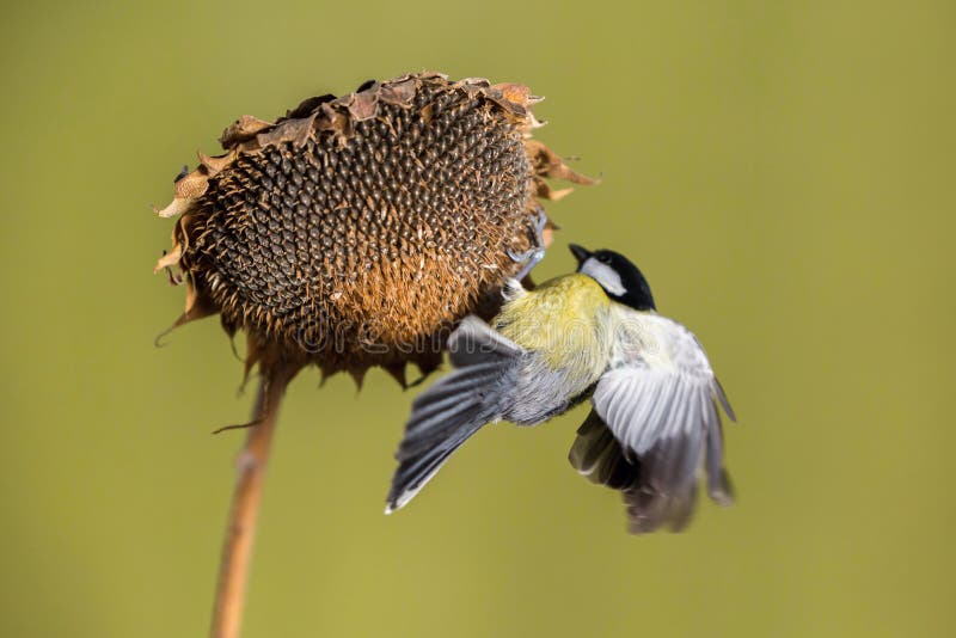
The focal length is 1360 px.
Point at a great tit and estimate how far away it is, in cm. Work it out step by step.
Position in the image: (571, 370)
Edges: (433, 385), (731, 411)
Size in the image = sqrt((731 - 433)**2 + (411 - 385)**2) = 299 px
Actual size ~ 9.2 cm
Distance from the camera = focal length * actual size / size in the image = 1360 * 9.2 / 299 = 41.8 cm
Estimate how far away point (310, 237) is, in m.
0.378
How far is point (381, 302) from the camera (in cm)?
38.5
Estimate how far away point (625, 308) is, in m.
0.441
